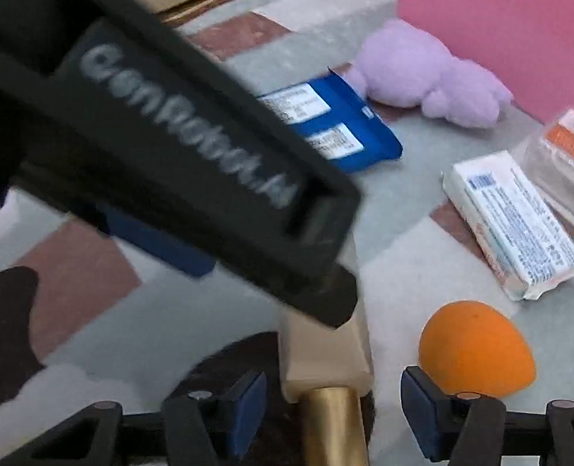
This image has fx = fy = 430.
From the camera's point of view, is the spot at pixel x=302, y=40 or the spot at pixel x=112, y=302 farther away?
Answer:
spot at pixel x=302, y=40
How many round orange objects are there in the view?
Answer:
There is one round orange object.
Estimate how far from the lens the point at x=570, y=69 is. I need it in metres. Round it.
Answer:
0.22
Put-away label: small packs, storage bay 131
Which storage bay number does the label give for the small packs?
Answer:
The label gives storage bay 131.
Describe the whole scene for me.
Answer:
A black gripper marked GenRobot.AI reaches over a surface with a patterned covering in grey, white and brown. Below it is a tan object with a shiny gold end, and around it are a round orange item, a white pack with printed text, a blue and white packet and a soft-looking purple item. Part of something pink shows in the top right corner.
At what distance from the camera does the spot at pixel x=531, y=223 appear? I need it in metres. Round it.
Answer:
0.19
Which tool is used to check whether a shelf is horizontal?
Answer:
A spirit level
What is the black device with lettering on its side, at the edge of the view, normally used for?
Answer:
Gripping and picking up objects
